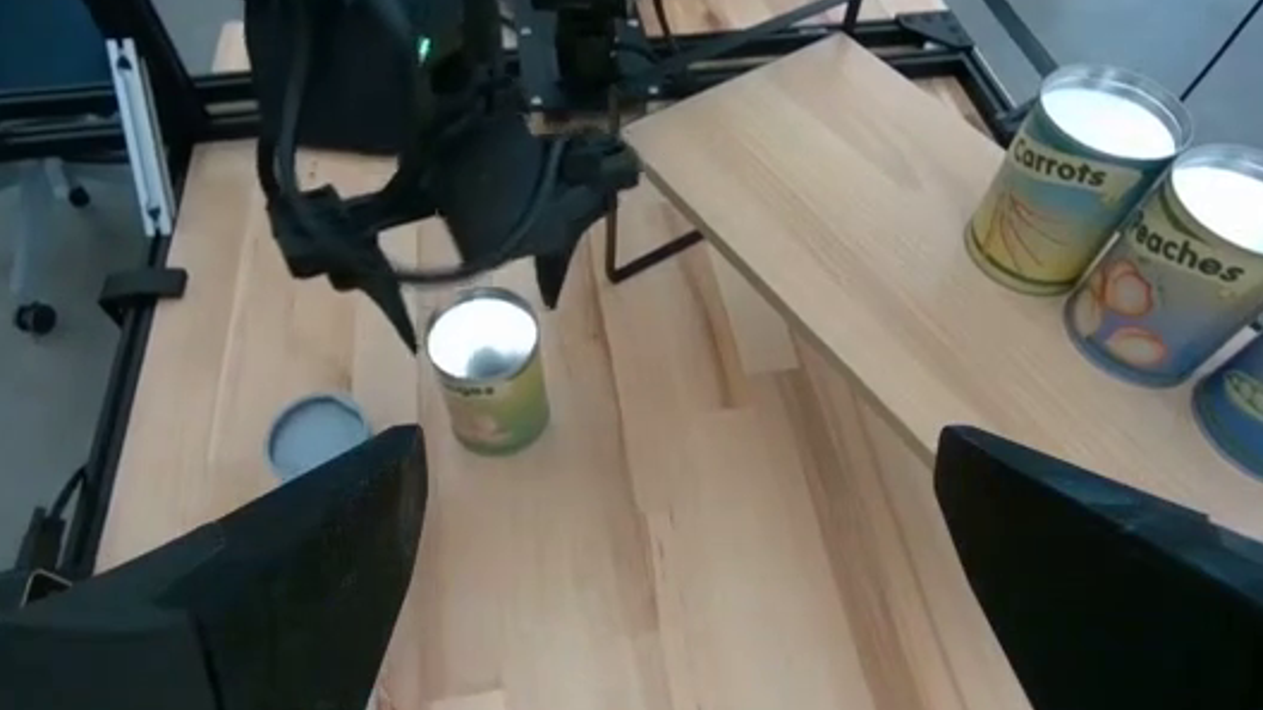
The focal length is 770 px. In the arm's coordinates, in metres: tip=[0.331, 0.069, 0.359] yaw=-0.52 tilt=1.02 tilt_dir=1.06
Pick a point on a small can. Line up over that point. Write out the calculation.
Small can: pixel (1240, 221)
Spot straight below the gripper: below the picture
Offset right in the picture ≈ 0.251 m
Offset up in the picture ≈ 0.182 m
Picture right, in the arm's axes = (cos(yaw), sin(yaw)) = (cos(-0.52), sin(-0.52)) = (0.868, -0.497)
Picture up, in the arm's axes = (-sin(yaw), cos(yaw)) = (0.497, 0.868)
Move = offset right · picture right + offset up · picture up = 0.251 · (0.868, -0.497) + 0.182 · (0.497, 0.868) = (0.308, 0.033) m
Goal = tip + move = (0.331, 0.069) + (0.308, 0.033) = (0.639, 0.102) m
Length of the move = √(0.308² + 0.033²) = 0.310 m
Already lined up (within 0.02 m)? 0.310 ≥ 0.02, so no
